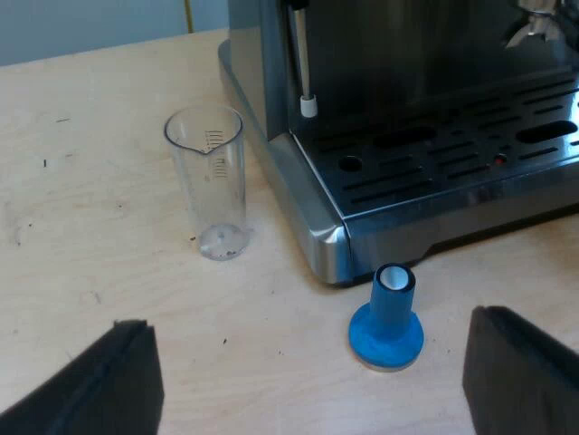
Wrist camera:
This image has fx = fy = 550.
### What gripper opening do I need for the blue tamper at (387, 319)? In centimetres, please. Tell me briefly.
The blue tamper at (387, 319) has a width of 4.5 cm.

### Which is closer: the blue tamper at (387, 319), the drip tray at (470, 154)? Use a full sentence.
Of the drip tray at (470, 154) and the blue tamper at (387, 319), the one nearer the lens is the blue tamper.

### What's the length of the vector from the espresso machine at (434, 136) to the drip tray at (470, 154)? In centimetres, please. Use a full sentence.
Measured in 3D, the distance from the espresso machine at (434, 136) to the drip tray at (470, 154) is 3.8 cm.

